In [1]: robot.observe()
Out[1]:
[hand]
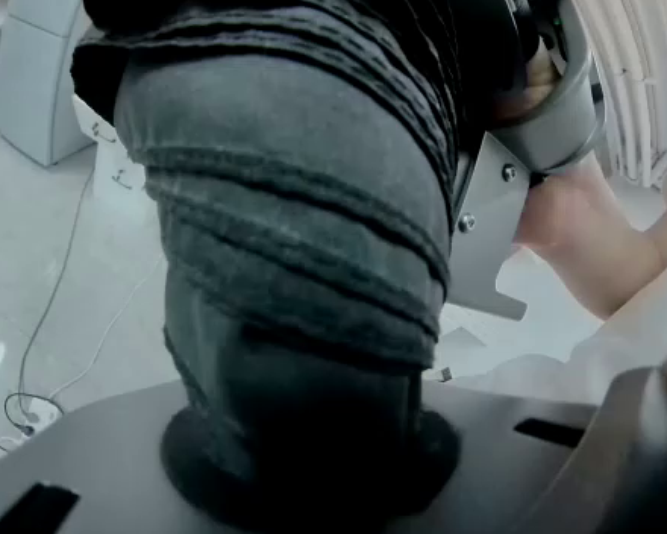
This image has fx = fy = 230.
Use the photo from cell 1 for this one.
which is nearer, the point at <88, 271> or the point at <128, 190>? Comparing how far the point at <88, 271> and the point at <128, 190> are from the camera, the nearer is the point at <88, 271>.
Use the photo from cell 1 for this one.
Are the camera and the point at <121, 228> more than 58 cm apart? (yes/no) Yes.
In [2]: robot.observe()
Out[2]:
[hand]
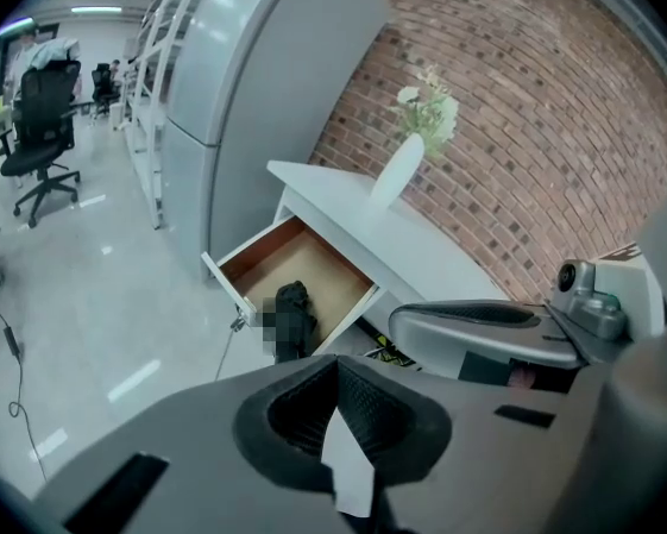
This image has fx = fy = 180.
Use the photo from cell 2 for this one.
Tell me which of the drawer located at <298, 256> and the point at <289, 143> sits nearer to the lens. Between the drawer located at <298, 256> and the point at <289, 143>, the one that comes first in depth is the drawer located at <298, 256>.
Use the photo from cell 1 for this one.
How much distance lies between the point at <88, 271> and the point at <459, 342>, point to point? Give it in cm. The estimated distance from the point at <459, 342> to the point at <88, 271> is 190.3 cm.
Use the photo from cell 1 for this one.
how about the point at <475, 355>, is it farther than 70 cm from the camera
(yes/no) Yes.
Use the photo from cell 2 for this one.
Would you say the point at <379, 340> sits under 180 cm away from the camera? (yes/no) Yes.
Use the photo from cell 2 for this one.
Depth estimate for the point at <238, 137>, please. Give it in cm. The distance from the camera to the point at <238, 137> comes out to 46.0 cm.
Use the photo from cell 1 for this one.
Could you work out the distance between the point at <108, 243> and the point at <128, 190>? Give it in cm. distance from the point at <108, 243> to the point at <128, 190> is roughly 25.9 cm
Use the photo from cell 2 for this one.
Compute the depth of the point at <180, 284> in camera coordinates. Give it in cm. The point at <180, 284> is at a depth of 73.8 cm.
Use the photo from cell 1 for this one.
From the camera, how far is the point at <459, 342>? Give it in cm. The distance between the lens and the point at <459, 342> is 130.3 cm.
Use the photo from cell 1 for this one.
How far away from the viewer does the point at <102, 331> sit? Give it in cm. In camera coordinates, the point at <102, 331> has a depth of 56.9 cm.
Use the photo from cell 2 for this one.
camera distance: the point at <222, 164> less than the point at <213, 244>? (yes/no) Yes.
